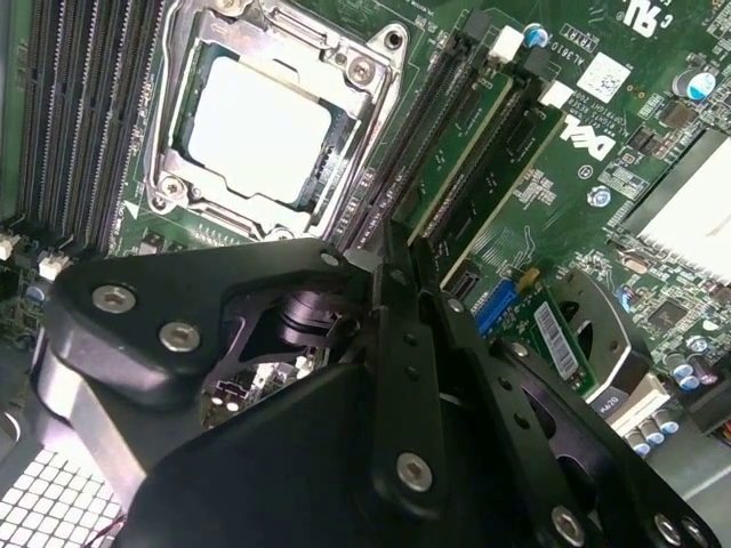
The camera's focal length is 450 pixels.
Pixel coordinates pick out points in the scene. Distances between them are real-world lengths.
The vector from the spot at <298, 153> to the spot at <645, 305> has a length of 15.6cm.
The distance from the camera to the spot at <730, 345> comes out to 19.7cm.
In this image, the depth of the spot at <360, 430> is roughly 7.3cm.
